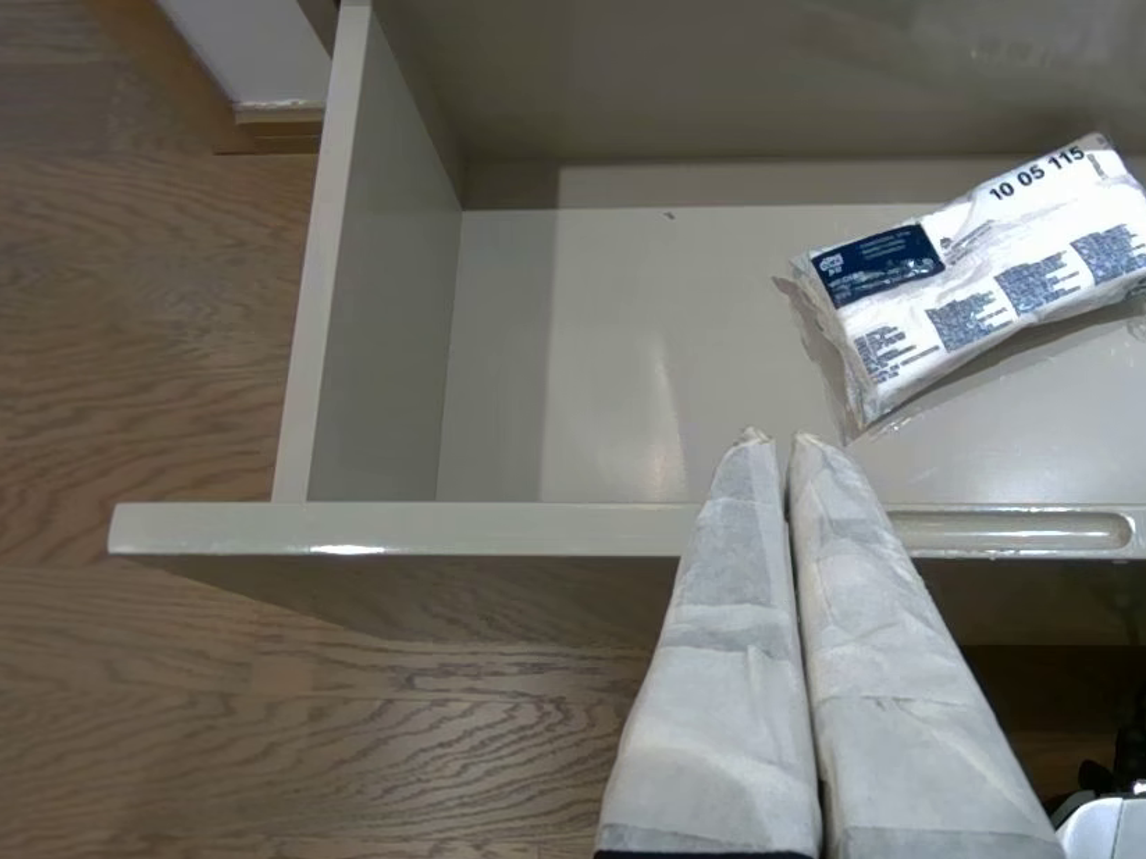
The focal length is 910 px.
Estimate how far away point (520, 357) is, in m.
0.554
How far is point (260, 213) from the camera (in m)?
1.066
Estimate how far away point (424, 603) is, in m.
0.423
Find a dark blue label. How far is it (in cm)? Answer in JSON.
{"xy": [878, 266], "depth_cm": 52.3}
